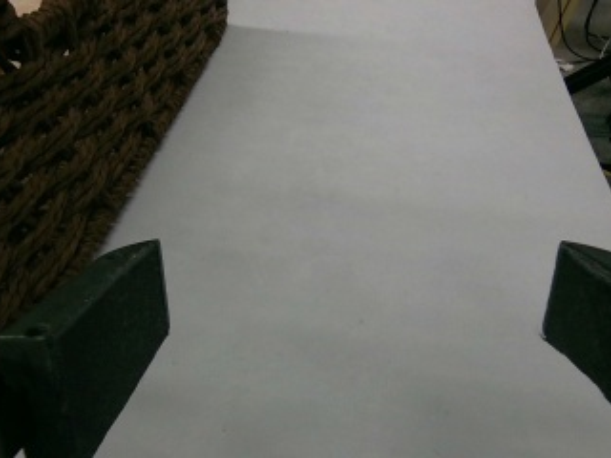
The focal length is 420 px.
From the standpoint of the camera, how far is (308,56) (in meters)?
0.269

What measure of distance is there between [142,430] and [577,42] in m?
1.729

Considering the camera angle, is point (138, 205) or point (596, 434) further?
point (138, 205)

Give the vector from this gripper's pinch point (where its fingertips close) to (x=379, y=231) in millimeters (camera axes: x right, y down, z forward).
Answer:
(19, -5, 65)

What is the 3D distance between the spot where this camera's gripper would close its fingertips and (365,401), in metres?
0.054

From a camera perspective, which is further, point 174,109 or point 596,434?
point 174,109

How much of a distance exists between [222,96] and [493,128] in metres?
0.153

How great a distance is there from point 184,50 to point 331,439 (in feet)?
0.680

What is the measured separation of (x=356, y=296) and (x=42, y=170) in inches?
4.62

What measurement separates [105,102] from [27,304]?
8.2cm

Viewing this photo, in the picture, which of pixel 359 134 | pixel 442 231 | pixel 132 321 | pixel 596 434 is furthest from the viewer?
pixel 359 134

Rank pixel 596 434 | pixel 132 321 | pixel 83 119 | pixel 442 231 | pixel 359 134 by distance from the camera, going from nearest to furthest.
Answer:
pixel 132 321, pixel 596 434, pixel 83 119, pixel 442 231, pixel 359 134

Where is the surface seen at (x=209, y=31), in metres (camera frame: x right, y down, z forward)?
(-0.061, -0.125, 0.263)

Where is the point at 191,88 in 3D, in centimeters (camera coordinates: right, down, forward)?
(-6.6, -8.2, 24.4)

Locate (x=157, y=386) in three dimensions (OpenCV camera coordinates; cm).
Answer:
(-4.8, 5.2, 13.7)

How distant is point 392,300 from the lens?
15.6 centimetres

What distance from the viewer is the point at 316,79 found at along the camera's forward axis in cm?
25.2

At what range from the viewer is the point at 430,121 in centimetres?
22.6

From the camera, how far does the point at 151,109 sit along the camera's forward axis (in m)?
0.203

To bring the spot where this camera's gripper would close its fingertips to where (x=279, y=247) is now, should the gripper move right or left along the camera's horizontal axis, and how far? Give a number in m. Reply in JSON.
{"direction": "left", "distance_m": 0.023}

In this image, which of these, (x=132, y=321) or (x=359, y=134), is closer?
(x=132, y=321)

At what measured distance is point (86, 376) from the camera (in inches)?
2.50

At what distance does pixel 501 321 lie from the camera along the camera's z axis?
15.0cm

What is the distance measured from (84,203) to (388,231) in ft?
0.399

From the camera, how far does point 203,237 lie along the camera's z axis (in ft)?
0.579

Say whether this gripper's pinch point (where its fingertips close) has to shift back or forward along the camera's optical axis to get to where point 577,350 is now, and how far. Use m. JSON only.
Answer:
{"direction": "back", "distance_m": 0.033}

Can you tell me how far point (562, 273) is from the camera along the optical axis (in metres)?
0.082
